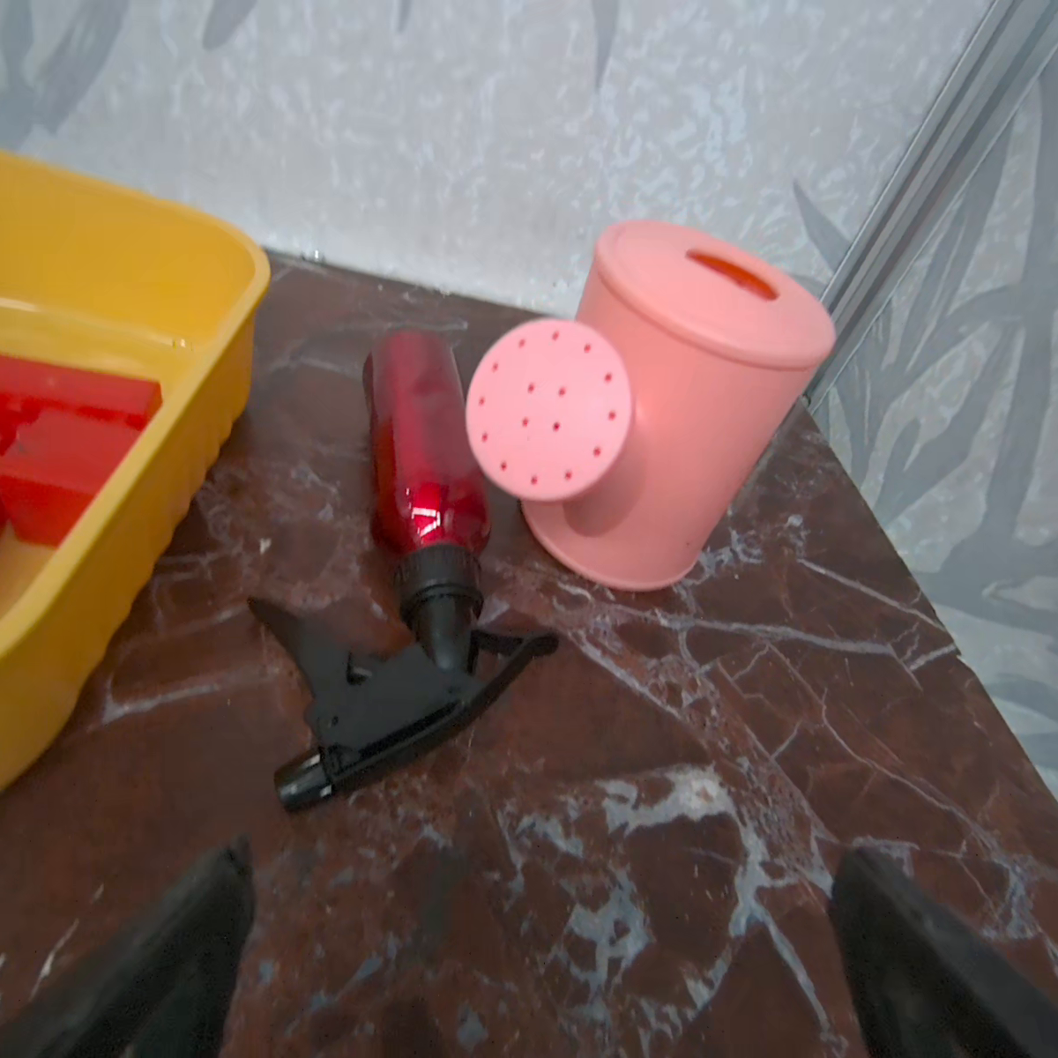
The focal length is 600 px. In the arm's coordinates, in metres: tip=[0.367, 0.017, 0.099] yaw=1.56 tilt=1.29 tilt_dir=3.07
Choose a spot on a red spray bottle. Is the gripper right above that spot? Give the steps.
Red spray bottle: at (428, 458)
Going straight down, the gripper lands at: (448, 1010)
Gap right in the image: about -0.030 m
Gap up in the image: about 0.154 m
Image right, in the arm's axes = (cos(yaw), sin(yaw)) = (cos(1.56), sin(1.56)) = (0.011, 1.000)
Image up, in the arm's axes = (-sin(yaw), cos(yaw)) = (-1.000, 0.011)
Move = gap right * image right + gap up * image up = -0.030 * (0.011, 1.000) + 0.154 * (-1.000, 0.011) = (-0.154, -0.028) m
Goal = tip + move = (0.367, 0.017) + (-0.154, -0.028) = (0.213, -0.011) m
Length of the move = sqrt((-0.154)^2 + (-0.028)^2) = 0.157 m
Lined up (within 0.02 m)? 0.157 >= 0.02, so no
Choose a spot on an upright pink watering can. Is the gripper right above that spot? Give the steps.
Upright pink watering can: at (698, 404)
Going straight down, the gripper lands at: (448, 1010)
Gap right in the image: about 0.059 m
Gap up in the image: about 0.143 m
Image right, in the arm's axes = (cos(yaw), sin(yaw)) = (cos(1.56), sin(1.56)) = (0.011, 1.000)
Image up, in the arm's axes = (-sin(yaw), cos(yaw)) = (-1.000, 0.011)
Move = gap right * image right + gap up * image up = 0.059 * (0.011, 1.000) + 0.143 * (-1.000, 0.011) = (-0.142, 0.061) m
Goal = tip + move = (0.367, 0.017) + (-0.142, 0.061) = (0.225, 0.078) m
Length of the move = sqrt((-0.142)^2 + 0.061^2) = 0.155 m
Lined up (within 0.02 m)? 0.155 >= 0.02, so no
